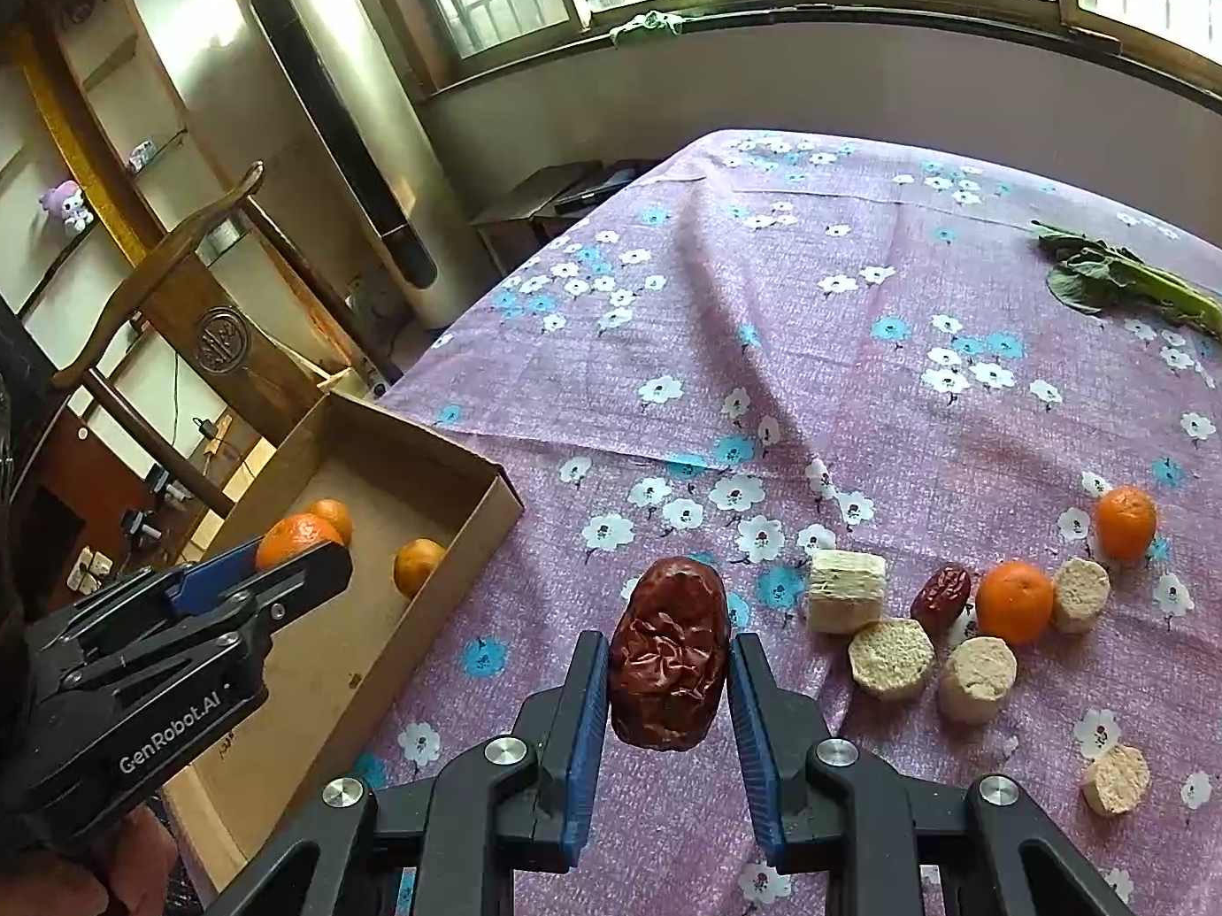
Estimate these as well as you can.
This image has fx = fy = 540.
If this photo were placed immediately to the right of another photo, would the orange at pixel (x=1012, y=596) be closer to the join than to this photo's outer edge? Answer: no
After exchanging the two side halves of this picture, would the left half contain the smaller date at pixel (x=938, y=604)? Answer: yes
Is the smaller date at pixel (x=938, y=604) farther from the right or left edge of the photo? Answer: left
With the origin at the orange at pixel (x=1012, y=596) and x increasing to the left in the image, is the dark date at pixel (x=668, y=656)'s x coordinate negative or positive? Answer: positive
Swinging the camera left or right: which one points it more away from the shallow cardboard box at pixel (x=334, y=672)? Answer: right
